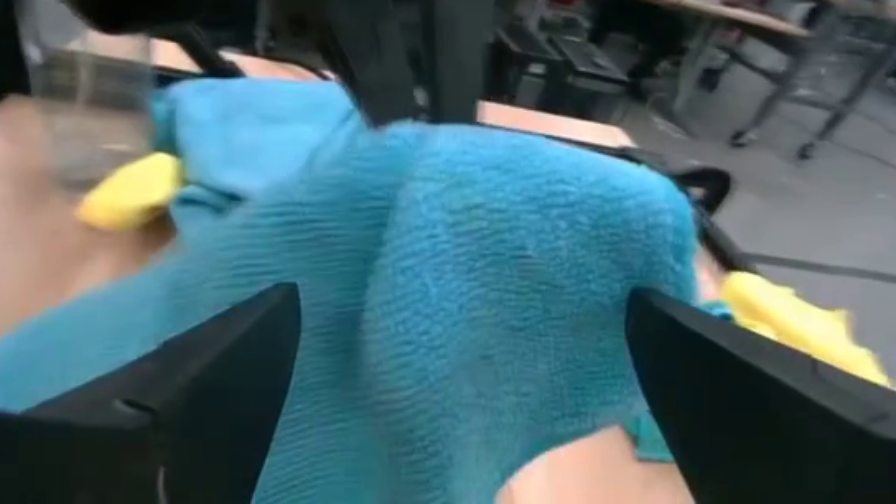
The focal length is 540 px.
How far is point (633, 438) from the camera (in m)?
0.361
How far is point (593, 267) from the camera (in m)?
0.107
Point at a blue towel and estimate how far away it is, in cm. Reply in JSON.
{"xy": [466, 241], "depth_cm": 10.8}
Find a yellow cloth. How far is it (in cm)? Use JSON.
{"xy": [129, 198], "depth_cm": 37.4}
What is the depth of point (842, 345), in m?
0.413
